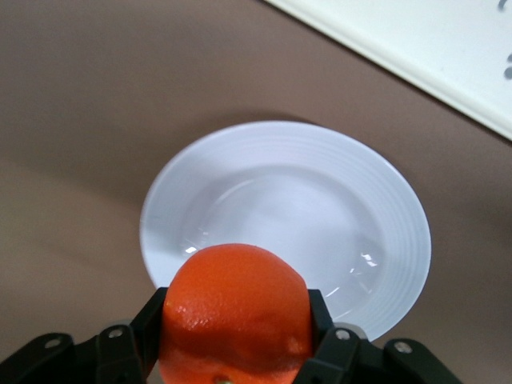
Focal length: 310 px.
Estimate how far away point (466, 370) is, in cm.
29.2
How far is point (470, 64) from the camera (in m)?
0.186
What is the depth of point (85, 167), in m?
0.260
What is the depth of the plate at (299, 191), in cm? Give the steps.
Physical size ≈ 20.1 cm
Opposite edges: (152, 185), (429, 254)
Size in the image = √((429 - 152)² + (254 - 185)²) = 285 px
Distance = focal length · physical size / size in the image = 310 · 20.1 / 285 = 21.9 cm
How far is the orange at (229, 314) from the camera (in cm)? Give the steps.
Physical size ≈ 6.2 cm
Opposite edges: (162, 314), (310, 314)
Size in the image = 310 - 162 = 148 px
Distance = focal length · physical size / size in the image = 310 · 6.2 / 148 = 13.0 cm
